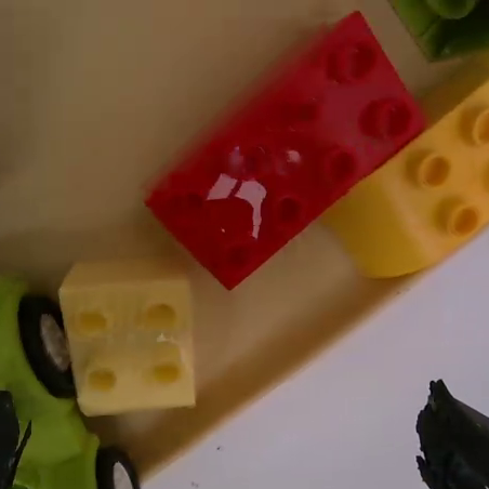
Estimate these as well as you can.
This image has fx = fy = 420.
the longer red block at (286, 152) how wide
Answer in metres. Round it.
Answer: 0.03 m
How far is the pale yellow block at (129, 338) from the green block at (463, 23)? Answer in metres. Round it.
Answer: 0.12 m
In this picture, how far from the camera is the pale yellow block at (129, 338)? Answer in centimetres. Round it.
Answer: 11 cm
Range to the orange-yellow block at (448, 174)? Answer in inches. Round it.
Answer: 4 in
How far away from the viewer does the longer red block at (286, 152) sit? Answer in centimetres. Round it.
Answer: 10 cm
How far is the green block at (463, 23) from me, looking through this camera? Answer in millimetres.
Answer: 103 mm
